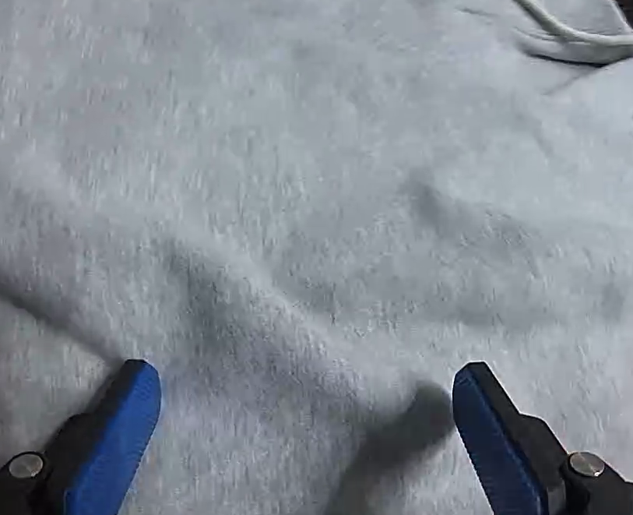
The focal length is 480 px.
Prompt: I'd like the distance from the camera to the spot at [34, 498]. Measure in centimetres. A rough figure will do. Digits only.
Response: 6

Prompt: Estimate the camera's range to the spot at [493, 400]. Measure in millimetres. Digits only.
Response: 95

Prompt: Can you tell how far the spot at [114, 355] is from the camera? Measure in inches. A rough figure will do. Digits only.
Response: 4

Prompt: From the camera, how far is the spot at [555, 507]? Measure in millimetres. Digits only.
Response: 67

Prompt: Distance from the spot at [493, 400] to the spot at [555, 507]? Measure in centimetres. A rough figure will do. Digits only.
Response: 3

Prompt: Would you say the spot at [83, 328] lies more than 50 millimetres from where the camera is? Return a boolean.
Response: True

